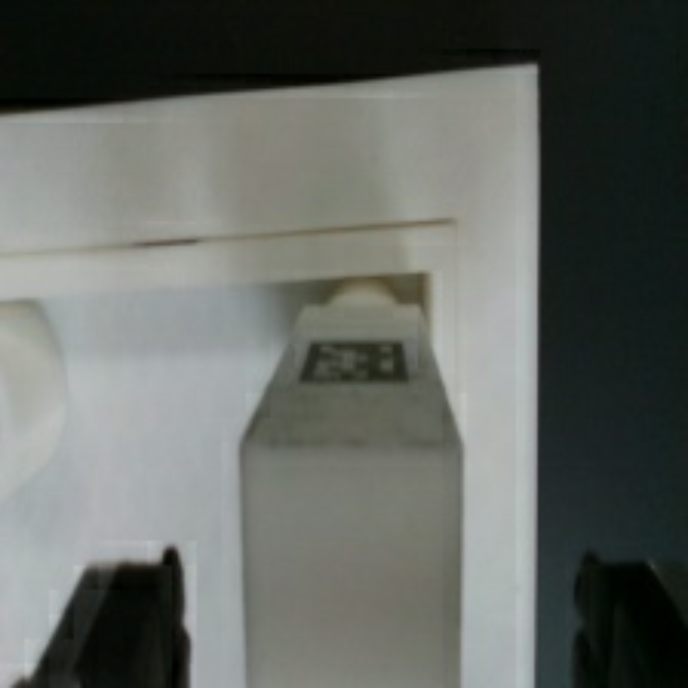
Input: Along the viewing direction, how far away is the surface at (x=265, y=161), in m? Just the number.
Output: 0.12
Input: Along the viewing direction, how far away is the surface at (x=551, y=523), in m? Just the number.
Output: 0.16
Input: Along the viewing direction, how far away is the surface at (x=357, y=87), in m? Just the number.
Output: 0.12
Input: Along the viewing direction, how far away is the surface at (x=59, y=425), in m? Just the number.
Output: 0.16
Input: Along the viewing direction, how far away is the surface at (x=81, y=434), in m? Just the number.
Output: 0.16
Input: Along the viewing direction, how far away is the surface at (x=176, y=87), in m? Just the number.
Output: 0.15
